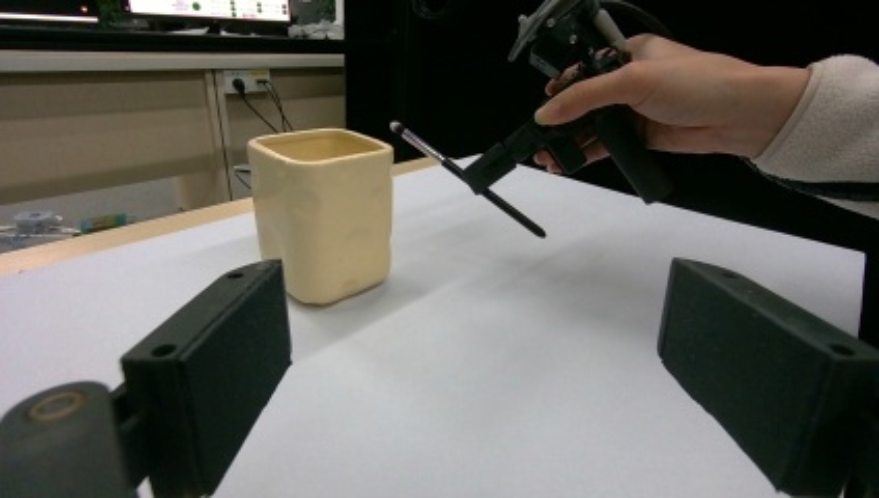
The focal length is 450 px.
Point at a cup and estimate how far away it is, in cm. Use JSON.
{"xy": [324, 212], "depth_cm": 29.0}
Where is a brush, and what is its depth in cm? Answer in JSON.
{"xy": [467, 179], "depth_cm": 35.9}
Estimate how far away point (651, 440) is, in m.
0.240
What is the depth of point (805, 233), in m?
0.967
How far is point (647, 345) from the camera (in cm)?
31.6
